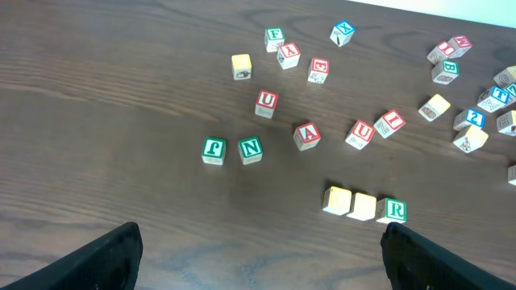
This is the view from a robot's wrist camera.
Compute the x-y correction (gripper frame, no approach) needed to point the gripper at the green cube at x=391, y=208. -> right: 18.4 centimetres, down: 16.7 centimetres
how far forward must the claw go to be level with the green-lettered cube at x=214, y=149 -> roughly 26.5 centimetres
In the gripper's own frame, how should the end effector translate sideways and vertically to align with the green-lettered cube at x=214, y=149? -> left: 6.5 centimetres, down: 9.9 centimetres
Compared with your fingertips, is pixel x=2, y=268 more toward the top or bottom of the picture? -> bottom
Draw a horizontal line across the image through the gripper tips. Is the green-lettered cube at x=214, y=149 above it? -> yes
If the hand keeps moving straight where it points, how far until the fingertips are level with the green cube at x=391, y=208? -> roughly 21.7 centimetres
